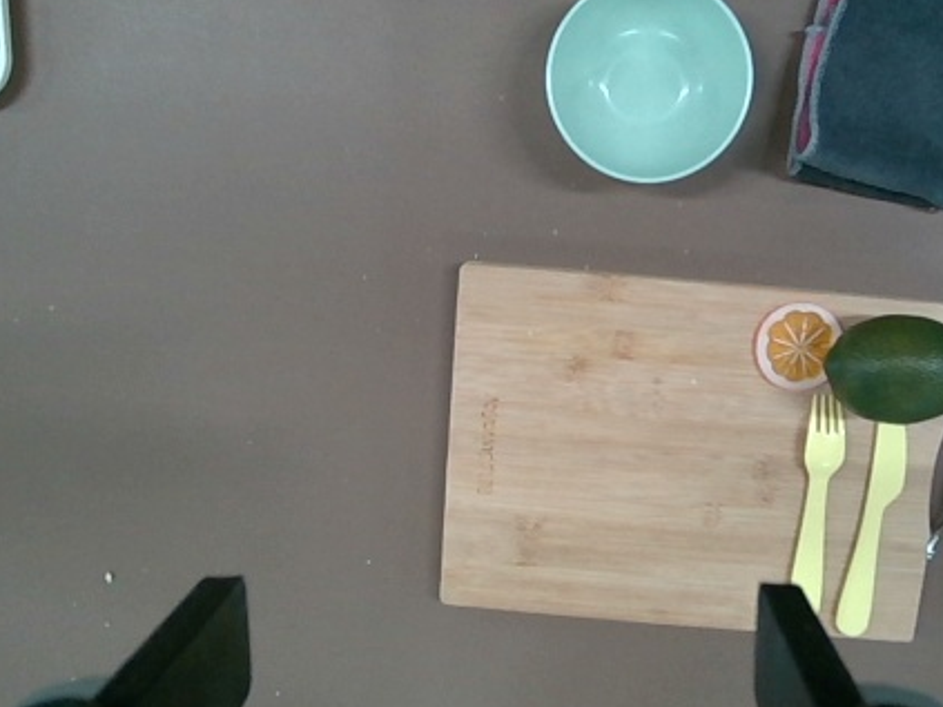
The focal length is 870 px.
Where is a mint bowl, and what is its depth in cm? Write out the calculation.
Pixel: (652, 76)
Edge pixels: (545, 78), (752, 78)
Apparent span = 752 − 545 = 207 px
Actual span ≈ 12.3 cm
Depth = focal length × actual span / apparent span = 870 × 12.3 / 207 = 51.7 cm
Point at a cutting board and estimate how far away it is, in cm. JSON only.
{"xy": [629, 440], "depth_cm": 57.4}
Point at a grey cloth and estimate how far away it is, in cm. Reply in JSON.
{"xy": [903, 81], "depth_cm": 53.0}
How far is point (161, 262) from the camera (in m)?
0.579
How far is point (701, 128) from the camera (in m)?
0.529
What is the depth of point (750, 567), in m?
0.586
